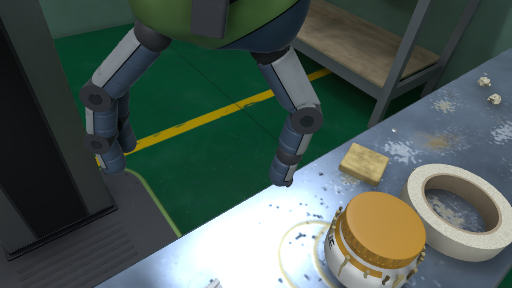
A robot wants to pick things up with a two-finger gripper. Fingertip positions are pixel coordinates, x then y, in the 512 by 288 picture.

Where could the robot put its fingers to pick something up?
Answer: [[337, 153], [391, 178]]

